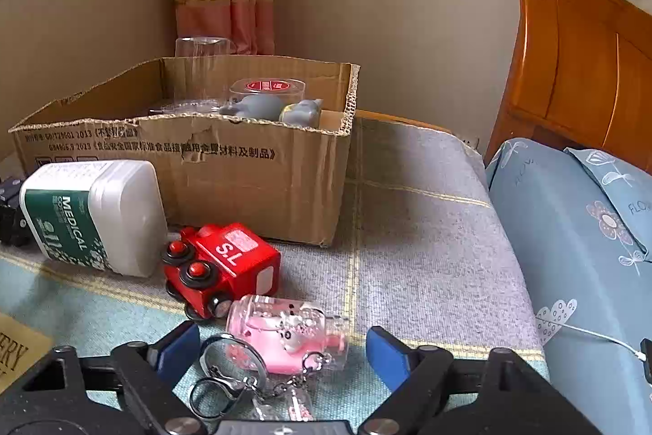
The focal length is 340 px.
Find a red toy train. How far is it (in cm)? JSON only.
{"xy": [222, 269], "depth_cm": 17.1}
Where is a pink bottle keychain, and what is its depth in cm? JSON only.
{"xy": [286, 332], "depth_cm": 12.7}
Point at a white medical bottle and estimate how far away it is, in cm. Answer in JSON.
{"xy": [91, 217], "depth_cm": 16.3}
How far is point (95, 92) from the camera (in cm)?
28.3
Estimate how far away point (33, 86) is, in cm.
38.6
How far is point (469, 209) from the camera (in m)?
0.264
